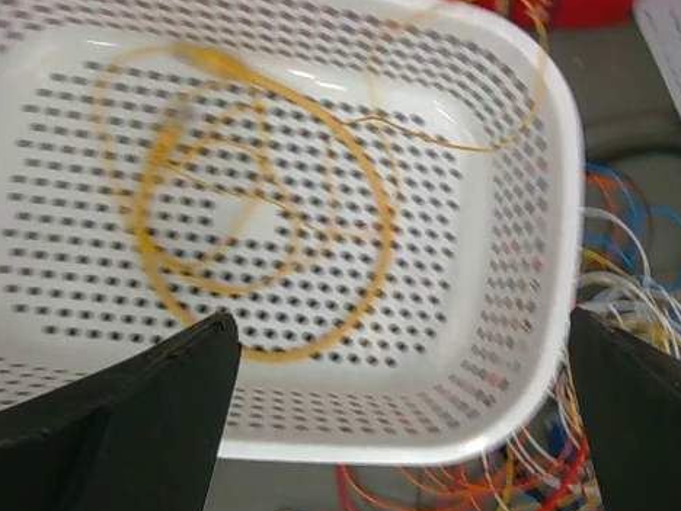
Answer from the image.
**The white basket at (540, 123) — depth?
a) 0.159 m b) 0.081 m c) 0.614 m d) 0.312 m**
d)

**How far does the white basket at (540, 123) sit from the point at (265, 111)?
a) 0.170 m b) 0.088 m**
a)

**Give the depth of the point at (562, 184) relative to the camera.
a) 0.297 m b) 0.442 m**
a)

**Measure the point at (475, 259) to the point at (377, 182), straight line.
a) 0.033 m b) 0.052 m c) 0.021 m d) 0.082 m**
d)

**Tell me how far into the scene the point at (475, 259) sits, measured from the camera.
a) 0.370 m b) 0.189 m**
a)

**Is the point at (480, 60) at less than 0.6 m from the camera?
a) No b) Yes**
b)

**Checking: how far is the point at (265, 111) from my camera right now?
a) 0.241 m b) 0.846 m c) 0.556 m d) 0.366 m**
d)

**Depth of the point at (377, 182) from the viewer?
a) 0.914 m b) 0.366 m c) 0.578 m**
b)

